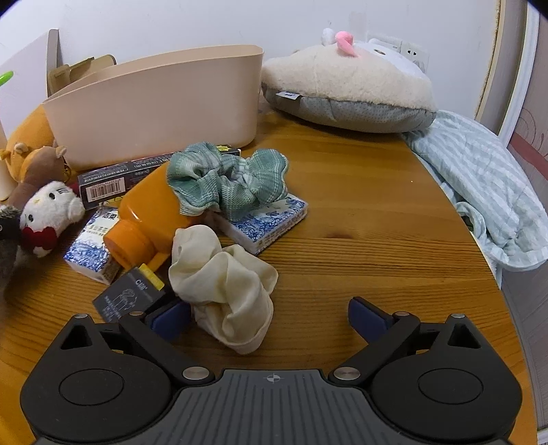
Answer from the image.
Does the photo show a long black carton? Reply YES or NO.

YES

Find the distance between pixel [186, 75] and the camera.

20.1 centimetres

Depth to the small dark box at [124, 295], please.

12.5 centimetres

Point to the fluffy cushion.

[346, 88]

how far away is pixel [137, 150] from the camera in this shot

25.9 centimetres

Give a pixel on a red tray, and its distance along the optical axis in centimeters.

I'd need a view that shows the red tray, and this one doesn't.

